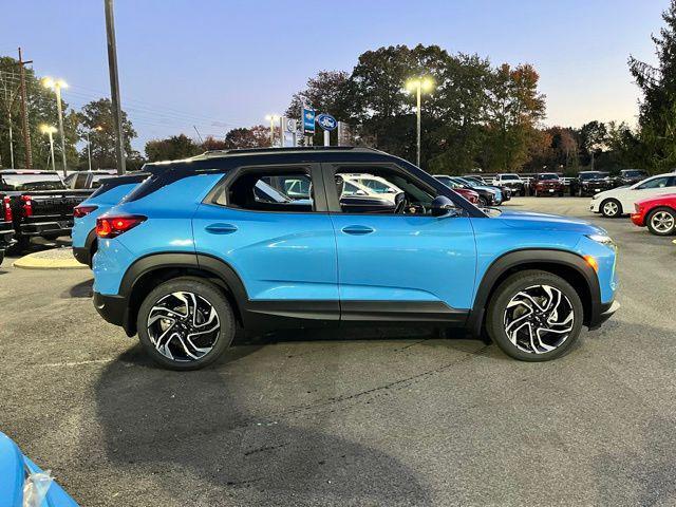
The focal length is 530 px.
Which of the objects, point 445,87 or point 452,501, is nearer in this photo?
point 452,501

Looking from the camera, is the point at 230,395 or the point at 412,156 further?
the point at 412,156

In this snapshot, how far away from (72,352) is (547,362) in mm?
4359

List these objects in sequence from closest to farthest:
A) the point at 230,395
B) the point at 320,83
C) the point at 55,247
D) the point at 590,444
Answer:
the point at 590,444
the point at 230,395
the point at 55,247
the point at 320,83

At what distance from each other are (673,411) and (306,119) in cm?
3103

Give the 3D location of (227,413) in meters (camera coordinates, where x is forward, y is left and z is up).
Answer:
(3.68, 0.77, -1.11)

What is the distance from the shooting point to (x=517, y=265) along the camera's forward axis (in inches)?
173

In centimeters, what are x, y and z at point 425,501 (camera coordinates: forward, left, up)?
(267, -44, -124)

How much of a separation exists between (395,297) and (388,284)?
4.8 inches

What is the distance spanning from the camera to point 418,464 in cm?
300

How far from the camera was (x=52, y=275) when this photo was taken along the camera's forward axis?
9344 millimetres

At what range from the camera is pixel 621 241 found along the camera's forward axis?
1252 cm

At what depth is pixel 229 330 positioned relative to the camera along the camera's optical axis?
14.4 feet

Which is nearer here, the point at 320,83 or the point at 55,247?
the point at 55,247

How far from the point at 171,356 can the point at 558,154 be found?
3305 inches

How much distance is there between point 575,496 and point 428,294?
1931 millimetres

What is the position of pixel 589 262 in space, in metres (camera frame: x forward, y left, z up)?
(4.36, -2.07, -0.07)

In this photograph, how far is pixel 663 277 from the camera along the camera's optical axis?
8.22 metres

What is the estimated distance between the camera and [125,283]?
4.36 m

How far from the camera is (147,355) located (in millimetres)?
4895

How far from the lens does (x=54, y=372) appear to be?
4.55m

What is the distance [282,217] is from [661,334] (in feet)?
13.0

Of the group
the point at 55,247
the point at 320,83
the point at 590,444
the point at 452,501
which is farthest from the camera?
the point at 320,83
